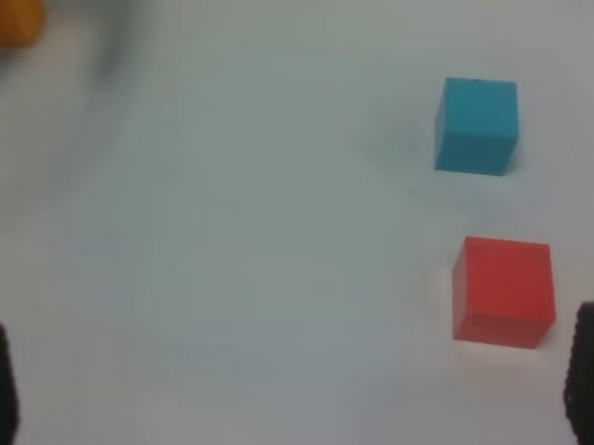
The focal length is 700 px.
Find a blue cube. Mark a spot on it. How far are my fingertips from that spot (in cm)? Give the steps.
Where the fingertips would meet: pixel (276, 344), depth ≈ 12.0 cm
Blue cube: pixel (478, 127), depth ≈ 39.6 cm
Ahead = object depth − fingertip depth = 39.6 − 12.0 = 27.6 cm
Right of the fingertips ≈ 11.9 cm
Down from the fingertips ≈ -5.4 cm
Total distance = √(ahead² + right² + down²) = √(27.6² + 11.9² + (-5.4)²) = 30.5 cm
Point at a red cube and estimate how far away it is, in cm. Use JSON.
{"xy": [503, 291], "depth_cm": 33.7}
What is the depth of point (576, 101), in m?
0.45
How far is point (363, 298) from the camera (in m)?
0.37
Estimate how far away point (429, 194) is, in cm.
41.2
